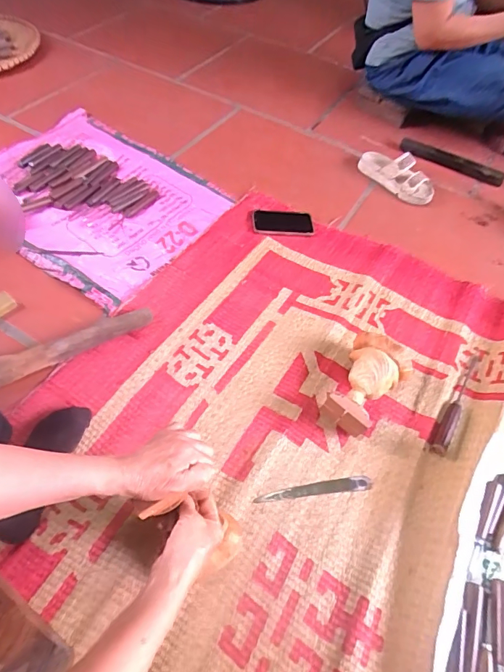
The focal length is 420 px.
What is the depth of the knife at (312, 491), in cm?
69.5
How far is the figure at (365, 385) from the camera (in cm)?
76.3
